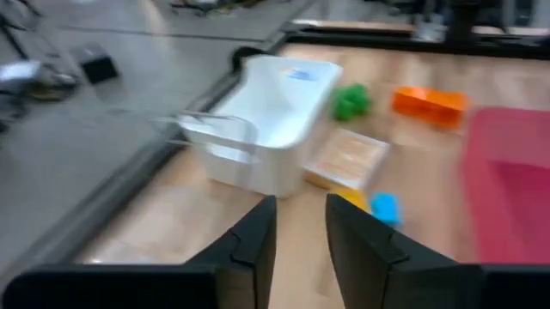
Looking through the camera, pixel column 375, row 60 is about 0.561 m away.
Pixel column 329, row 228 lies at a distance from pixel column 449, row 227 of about 0.233 m.
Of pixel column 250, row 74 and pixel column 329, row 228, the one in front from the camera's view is pixel column 329, row 228.
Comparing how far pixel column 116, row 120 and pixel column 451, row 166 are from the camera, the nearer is pixel column 451, row 166.
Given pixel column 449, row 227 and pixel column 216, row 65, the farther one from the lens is pixel column 216, row 65.
